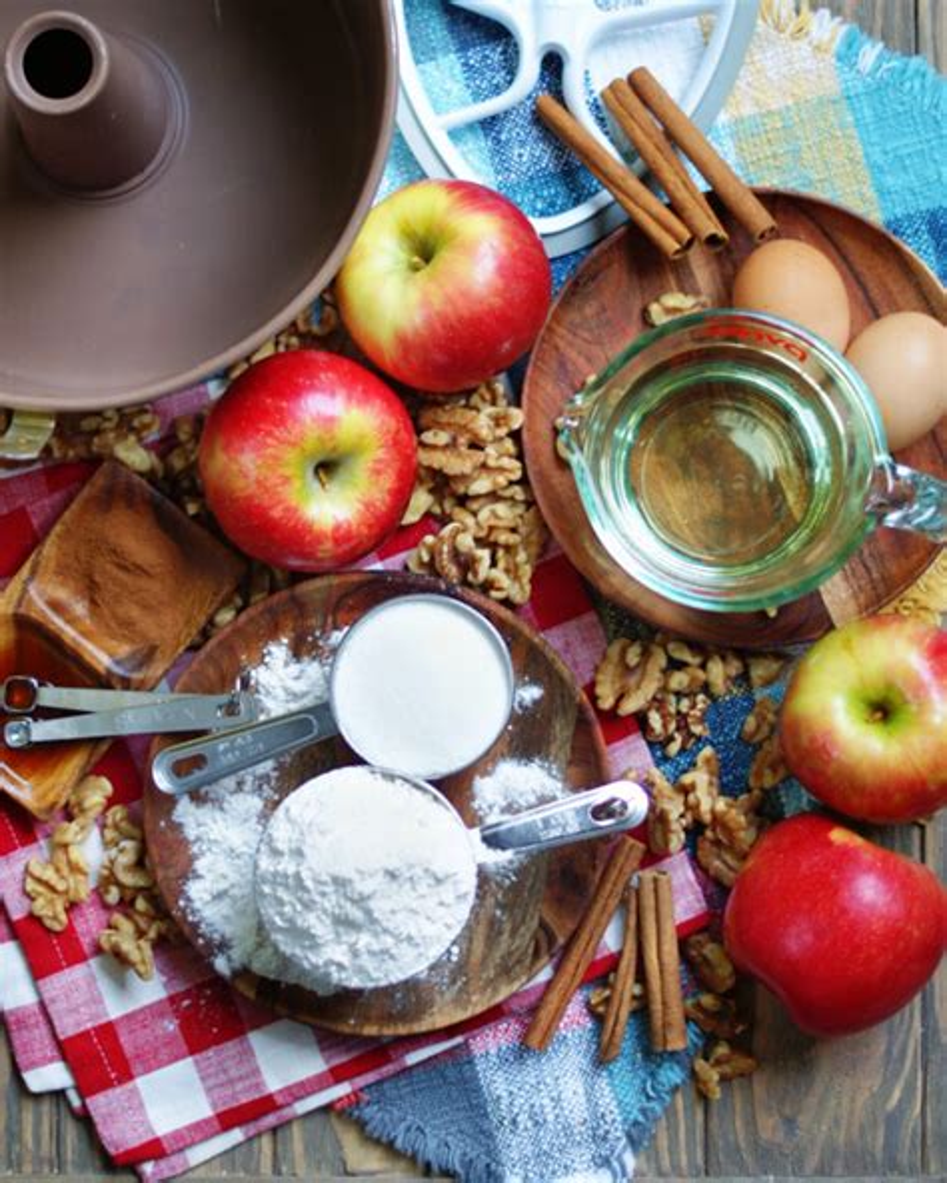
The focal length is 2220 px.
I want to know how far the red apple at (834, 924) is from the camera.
Maybe 30.4 in.
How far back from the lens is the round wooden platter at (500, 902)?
I'd estimate 31.6 in.
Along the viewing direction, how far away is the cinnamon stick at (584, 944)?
Roughly 31.8 in.
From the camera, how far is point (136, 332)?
Approximately 28.8 in.
